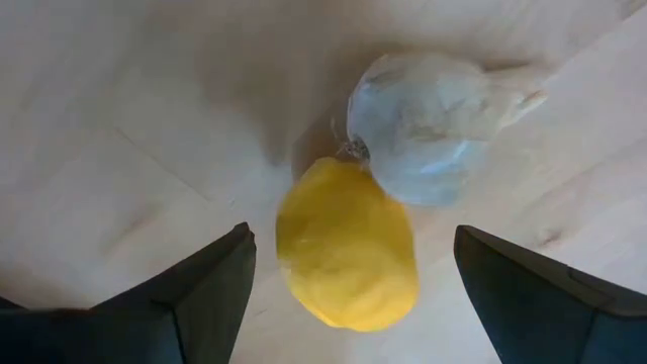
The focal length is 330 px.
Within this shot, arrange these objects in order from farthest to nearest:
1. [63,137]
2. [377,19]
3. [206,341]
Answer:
[63,137] > [377,19] > [206,341]

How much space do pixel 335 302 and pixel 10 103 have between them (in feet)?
0.442

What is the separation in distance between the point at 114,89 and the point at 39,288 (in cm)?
12.2

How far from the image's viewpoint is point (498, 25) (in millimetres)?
104

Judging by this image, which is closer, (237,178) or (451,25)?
(451,25)

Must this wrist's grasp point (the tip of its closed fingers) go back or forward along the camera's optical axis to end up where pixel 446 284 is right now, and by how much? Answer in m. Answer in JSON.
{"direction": "forward", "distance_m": 0.054}

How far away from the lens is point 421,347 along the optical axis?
18.9cm

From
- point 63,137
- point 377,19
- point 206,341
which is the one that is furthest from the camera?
point 63,137

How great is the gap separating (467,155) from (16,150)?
0.162 m

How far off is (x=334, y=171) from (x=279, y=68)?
40mm

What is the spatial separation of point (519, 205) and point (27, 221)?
8.44 inches

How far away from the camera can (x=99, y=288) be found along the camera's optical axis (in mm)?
164

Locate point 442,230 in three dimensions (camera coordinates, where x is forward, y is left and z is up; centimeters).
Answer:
(14.6, -5.2, -2.1)

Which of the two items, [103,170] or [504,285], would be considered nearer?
[504,285]

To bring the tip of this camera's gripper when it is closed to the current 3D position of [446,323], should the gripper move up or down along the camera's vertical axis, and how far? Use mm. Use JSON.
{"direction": "down", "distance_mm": 58}

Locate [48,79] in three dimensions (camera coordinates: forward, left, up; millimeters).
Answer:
(112, 96, 36)

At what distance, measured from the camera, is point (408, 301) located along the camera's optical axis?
0.114m

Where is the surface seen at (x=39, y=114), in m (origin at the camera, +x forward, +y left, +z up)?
(0.119, 0.104, 0.025)

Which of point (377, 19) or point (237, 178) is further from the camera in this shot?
point (237, 178)

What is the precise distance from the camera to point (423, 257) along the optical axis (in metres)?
0.154

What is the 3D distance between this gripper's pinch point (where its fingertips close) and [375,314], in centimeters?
2.7

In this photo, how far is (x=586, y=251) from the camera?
0.152 metres

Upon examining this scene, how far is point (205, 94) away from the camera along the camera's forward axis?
0.115 metres

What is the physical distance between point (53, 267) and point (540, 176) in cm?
22.5

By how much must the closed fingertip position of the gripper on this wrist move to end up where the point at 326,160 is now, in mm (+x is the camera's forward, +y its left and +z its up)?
(3, 10, 26)

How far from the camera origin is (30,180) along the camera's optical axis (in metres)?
0.133

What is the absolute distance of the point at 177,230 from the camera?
14.6 cm
